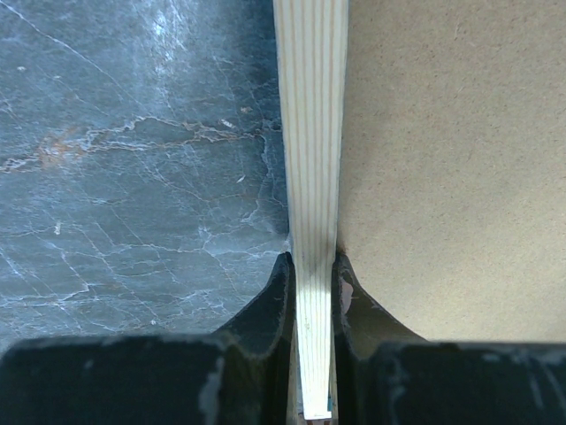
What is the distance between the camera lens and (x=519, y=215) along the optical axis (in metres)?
0.138

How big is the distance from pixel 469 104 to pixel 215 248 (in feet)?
0.346

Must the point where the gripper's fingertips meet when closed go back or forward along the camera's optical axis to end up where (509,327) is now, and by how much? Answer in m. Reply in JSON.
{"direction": "forward", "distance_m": 0.052}

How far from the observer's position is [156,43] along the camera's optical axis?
0.098 metres

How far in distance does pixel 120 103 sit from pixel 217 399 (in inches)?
3.90

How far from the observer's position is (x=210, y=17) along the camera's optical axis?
93mm

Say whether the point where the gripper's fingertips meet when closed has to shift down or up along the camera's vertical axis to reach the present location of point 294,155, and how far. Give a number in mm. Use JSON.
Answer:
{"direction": "up", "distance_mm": 34}

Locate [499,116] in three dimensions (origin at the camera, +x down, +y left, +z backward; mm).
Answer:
(-29, -66, -109)

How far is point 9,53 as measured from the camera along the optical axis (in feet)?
0.330

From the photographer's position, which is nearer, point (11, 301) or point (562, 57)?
point (562, 57)

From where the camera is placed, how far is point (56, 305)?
0.183 m

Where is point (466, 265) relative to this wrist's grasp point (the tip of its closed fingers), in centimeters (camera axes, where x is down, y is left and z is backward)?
(0.4, -6.7, -1.0)

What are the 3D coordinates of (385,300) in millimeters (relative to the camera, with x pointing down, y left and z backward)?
(42, -49, -177)

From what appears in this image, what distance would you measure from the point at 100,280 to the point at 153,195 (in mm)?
59

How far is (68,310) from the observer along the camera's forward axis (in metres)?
0.186

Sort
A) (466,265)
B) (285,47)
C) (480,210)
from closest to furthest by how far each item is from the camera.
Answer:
(285,47)
(480,210)
(466,265)

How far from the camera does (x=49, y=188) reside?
0.435ft

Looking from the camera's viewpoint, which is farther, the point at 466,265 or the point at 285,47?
the point at 466,265

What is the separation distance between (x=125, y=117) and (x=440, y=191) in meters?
0.102

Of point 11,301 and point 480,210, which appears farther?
point 11,301

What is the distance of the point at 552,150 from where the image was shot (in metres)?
0.117

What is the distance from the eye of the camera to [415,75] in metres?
0.103

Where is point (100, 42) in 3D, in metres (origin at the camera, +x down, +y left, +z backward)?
(-0.042, 0.045, -0.098)

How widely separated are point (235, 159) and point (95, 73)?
1.72 inches

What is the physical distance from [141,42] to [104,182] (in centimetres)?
5.2

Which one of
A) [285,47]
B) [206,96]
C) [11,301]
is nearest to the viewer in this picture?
[285,47]

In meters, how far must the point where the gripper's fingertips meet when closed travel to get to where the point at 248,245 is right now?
0.028
